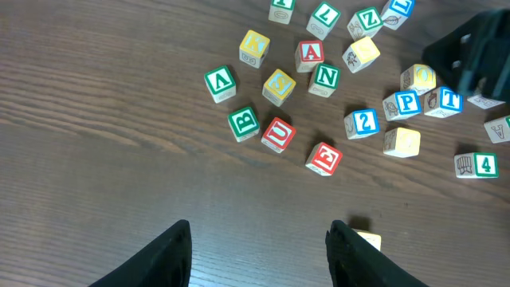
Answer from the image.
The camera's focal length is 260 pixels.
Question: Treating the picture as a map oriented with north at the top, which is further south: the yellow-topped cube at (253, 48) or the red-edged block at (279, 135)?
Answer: the red-edged block

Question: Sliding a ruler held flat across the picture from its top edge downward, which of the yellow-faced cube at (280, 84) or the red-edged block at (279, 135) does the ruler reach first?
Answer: the yellow-faced cube

